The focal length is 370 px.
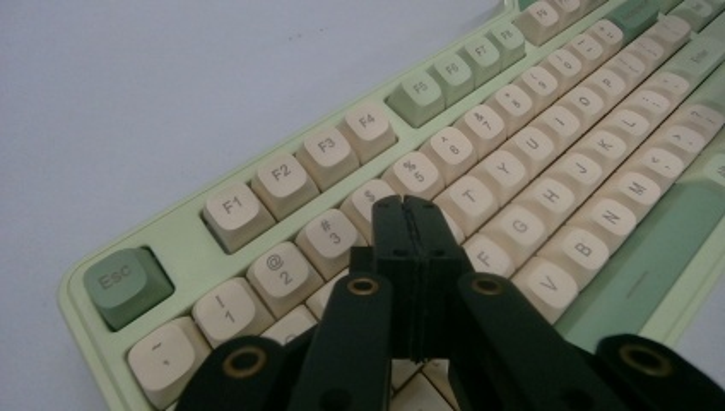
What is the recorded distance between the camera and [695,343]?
0.442ft

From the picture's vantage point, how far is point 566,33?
7.25 inches

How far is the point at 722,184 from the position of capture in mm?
140

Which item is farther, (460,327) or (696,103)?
(696,103)

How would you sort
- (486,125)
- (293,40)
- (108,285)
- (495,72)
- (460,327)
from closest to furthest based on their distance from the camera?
(460,327), (108,285), (486,125), (495,72), (293,40)

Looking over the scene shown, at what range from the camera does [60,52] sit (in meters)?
0.213

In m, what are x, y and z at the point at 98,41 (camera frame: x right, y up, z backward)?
(-0.156, 0.097, -0.218)

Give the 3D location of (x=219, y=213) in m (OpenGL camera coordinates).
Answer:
(-0.044, -0.003, -0.116)

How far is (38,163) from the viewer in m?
0.171

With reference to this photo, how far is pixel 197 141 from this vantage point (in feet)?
0.591

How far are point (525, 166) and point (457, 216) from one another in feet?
0.126

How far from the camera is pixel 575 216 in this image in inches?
5.25

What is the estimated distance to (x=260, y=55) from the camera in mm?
215

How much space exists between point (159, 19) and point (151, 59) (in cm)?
3.9

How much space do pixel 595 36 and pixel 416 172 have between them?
0.414 feet

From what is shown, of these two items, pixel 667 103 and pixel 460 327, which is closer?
pixel 460 327

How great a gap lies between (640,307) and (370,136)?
0.340 feet
